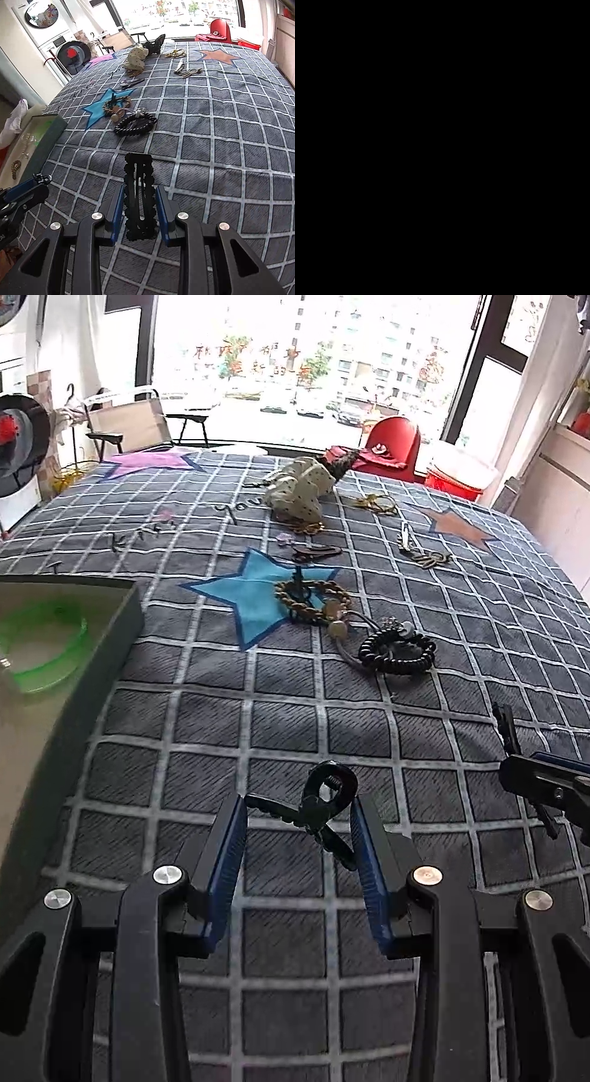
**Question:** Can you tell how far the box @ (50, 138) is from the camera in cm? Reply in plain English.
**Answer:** The box @ (50, 138) sits 24.4cm from the camera.

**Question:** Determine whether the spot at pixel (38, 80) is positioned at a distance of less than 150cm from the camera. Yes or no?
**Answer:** Yes

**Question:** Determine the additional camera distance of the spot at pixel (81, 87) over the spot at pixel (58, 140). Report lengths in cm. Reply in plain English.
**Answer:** The difference in camera distance, the spot at pixel (81, 87) minus the spot at pixel (58, 140), is 12.2cm.

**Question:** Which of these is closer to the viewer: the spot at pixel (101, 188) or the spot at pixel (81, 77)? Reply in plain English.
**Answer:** Weighing the spot at pixel (101, 188) against the spot at pixel (81, 77) for camera distance, the nearer is the spot at pixel (101, 188).

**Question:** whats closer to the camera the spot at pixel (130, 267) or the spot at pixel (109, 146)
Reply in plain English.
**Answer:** Of the two, the spot at pixel (130, 267) and the spot at pixel (109, 146), the one nearest the camera is the spot at pixel (130, 267).

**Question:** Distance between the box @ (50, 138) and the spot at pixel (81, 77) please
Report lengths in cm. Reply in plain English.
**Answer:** Going straight from the box @ (50, 138) to the spot at pixel (81, 77) covers 33.9cm.

